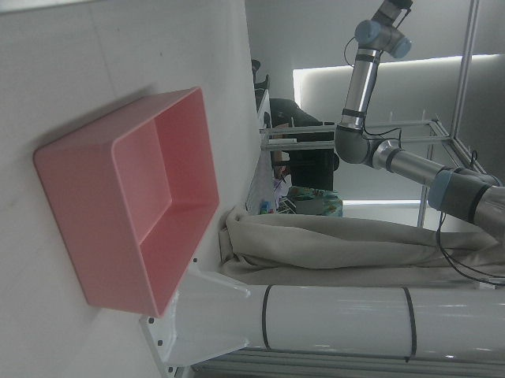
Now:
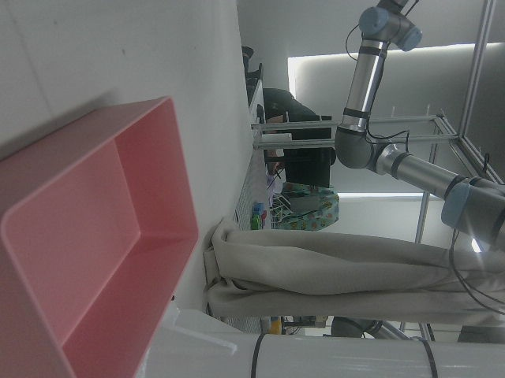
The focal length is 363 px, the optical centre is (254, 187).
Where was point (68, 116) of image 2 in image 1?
[125, 99]
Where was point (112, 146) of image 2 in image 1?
[153, 125]
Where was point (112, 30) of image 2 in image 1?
[153, 37]
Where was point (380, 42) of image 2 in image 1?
[374, 50]
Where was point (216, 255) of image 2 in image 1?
[230, 234]
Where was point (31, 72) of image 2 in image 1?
[104, 64]
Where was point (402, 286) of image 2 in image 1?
[394, 261]
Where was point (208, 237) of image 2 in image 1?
[223, 219]
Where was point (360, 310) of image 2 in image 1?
[356, 282]
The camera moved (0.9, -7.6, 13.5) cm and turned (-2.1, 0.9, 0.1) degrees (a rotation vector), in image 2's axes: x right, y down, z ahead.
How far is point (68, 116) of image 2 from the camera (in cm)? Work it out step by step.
Match in image 1: (125, 99)
Lens distortion: small
With the camera's turn undone = (125, 99) rotated by (2.1, -0.9, -0.1) degrees = (117, 84)
Shift in x = 117 - 68 = 49 px
Pixels from centre = 117 - 254 = -137 px
Depth = (focal length * move right - pixels from centre * move ahead) / shift = (363 * 0.9 - (-137) * 13.5) / 49 = (326.7 - (-1849.5)) / 49 = 2176.2 / 49 = 44.4 cm
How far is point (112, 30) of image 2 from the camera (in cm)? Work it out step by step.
Match in image 1: (153, 37)
Lens distortion: small
With the camera's turn undone = (153, 37) rotated by (2.1, -0.9, -0.1) degrees = (145, 21)
Shift in x = 145 - 112 = 33 px
Pixels from centre = 145 - 254 = -109 px
Depth = (focal length * move right - pixels from centre * move ahead) / shift = (363 * 0.9 - (-109) * 13.5) / 33 = (326.7 - (-1471.5)) / 33 = 1798.2 / 33 = 54.5 cm
